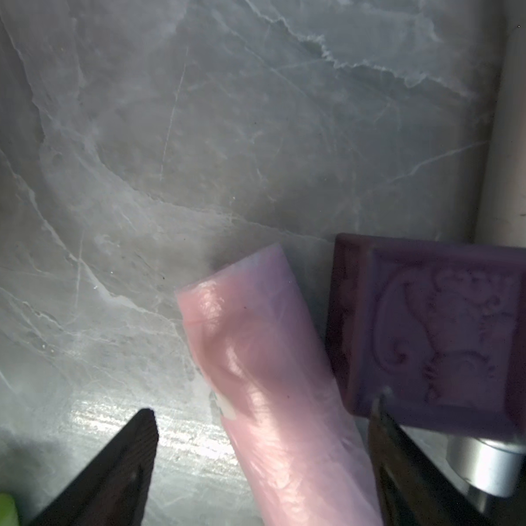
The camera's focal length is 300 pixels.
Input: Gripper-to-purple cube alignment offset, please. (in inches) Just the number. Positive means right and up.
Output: 2.2, 1.2
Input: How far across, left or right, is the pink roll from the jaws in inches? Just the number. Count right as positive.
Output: -0.1
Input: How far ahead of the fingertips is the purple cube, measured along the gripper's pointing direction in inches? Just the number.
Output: 0.5
